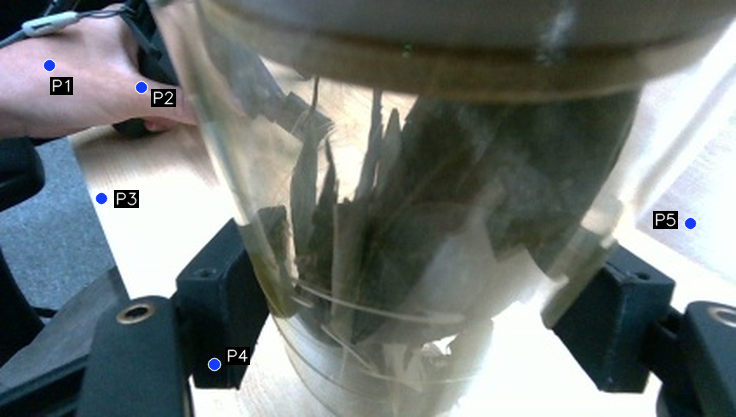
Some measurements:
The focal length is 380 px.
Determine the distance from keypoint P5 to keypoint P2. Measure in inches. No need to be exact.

13 in

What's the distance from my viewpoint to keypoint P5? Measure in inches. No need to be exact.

8 in

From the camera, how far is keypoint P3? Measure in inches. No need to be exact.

9 in

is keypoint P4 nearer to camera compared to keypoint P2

yes

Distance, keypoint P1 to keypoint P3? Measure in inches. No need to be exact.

3 in

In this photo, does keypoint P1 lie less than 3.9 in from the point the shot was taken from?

no

